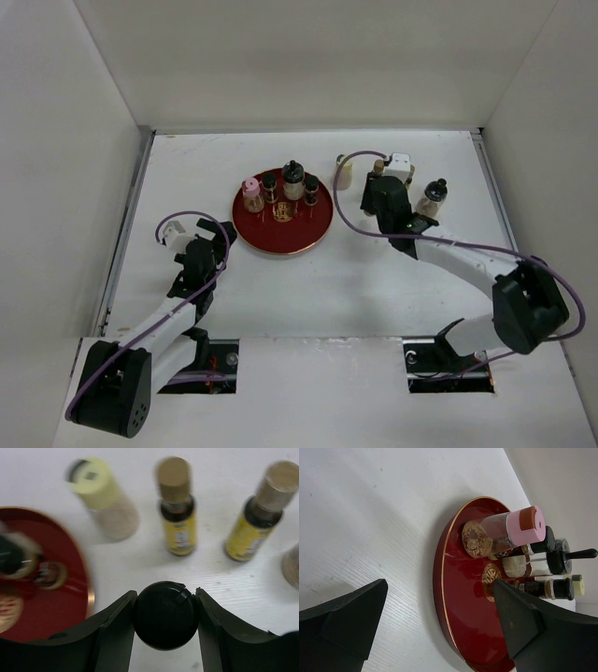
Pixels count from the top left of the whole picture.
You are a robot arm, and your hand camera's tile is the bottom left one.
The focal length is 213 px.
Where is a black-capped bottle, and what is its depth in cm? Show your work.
Position in the image: (164, 616)
Edge pixels: (165, 581), (165, 650)
Apparent span = 650 − 581 = 69 px
Actual span ≈ 4.2 cm
Depth = focal length × actual span / apparent span = 213 × 4.2 / 69 = 13.0 cm
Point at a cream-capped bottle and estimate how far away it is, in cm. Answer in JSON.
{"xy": [102, 498], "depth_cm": 23.0}
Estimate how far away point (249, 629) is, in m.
0.08
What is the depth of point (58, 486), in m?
0.35
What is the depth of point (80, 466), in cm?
22.6
